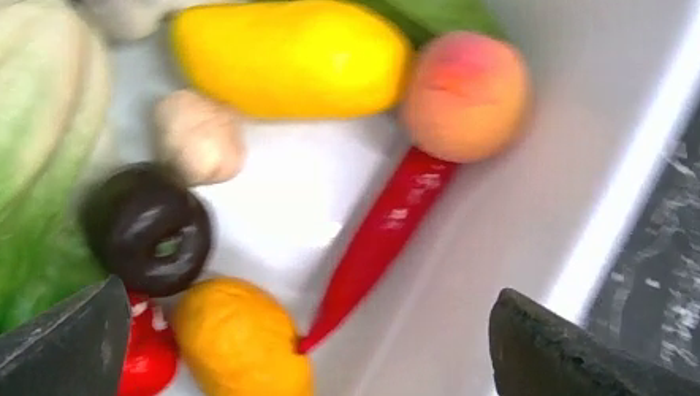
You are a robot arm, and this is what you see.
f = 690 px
> Give an estimate of the distance between the spot at pixel [607, 201] and the spot at pixel [341, 113].
1) 0.134 meters 2) 0.071 meters
1
> Which object lies further away from the lens, the spot at pixel [341, 113] or the spot at pixel [512, 328]?
1) the spot at pixel [341, 113] 2) the spot at pixel [512, 328]
1
> I'd like the distance from the camera to the spot at pixel [447, 349].
1) 1.217 meters 2) 0.309 meters 3) 0.613 meters
2
> I'd like the distance from the camera to the spot at pixel [596, 26].
1) 2.647 meters 2) 0.328 meters 3) 0.658 meters 4) 1.320 meters
2
> Which lies at the greater depth: the spot at pixel [282, 167] or the spot at pixel [607, 201]?
1) the spot at pixel [282, 167] 2) the spot at pixel [607, 201]
1
> Give me the range from the camera to the spot at pixel [51, 241].
1) 0.313 meters 2) 0.155 meters
1
